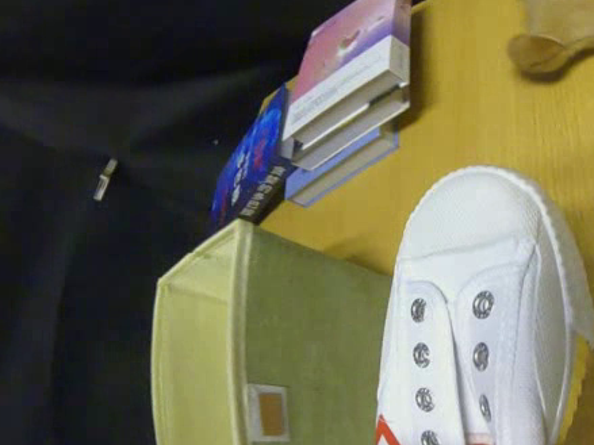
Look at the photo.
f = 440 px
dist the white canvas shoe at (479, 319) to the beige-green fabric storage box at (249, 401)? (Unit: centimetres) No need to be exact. 18
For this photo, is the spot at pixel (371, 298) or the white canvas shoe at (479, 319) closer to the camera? white canvas shoe at (479, 319)
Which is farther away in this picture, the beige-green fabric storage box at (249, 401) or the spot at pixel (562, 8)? spot at pixel (562, 8)
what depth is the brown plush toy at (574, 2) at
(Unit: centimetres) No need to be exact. 30
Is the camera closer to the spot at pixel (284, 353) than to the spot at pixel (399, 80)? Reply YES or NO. YES
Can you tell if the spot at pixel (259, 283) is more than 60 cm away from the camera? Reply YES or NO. NO
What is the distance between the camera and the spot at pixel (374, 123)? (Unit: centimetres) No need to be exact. 48
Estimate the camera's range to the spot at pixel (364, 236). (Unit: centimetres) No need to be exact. 48
